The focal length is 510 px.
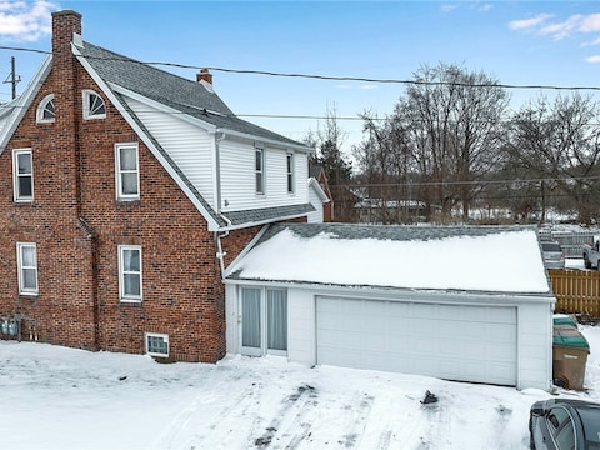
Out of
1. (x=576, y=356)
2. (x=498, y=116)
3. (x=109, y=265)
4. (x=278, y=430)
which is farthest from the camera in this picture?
(x=498, y=116)

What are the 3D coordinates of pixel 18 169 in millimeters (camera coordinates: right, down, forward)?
(-8345, -1648, 14650)

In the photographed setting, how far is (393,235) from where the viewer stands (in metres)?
14.8

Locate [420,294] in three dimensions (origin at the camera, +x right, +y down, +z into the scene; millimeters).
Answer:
(2710, 1569, 11865)

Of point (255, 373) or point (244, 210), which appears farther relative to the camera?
point (244, 210)

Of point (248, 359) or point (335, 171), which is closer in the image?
point (248, 359)

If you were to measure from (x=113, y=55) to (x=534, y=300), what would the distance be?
13386 millimetres

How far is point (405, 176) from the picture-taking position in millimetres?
49077

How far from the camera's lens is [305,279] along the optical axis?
504 inches

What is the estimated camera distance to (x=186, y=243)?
42.9 ft

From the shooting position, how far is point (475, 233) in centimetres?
1432

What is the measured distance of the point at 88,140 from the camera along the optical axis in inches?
544

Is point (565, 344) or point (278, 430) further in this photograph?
point (565, 344)

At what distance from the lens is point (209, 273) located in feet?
42.4

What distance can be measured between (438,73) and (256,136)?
133ft

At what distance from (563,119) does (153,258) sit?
150ft

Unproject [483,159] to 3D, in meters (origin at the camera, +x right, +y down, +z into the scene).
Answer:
(16.39, -5.90, 47.63)

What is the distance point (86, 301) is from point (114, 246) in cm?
174

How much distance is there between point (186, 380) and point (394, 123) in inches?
1625

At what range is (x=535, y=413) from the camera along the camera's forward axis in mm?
8788

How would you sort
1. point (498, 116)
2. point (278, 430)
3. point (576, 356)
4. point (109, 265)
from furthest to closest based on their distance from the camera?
point (498, 116), point (109, 265), point (576, 356), point (278, 430)

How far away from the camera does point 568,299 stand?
709 inches

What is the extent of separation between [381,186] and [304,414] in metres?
39.0
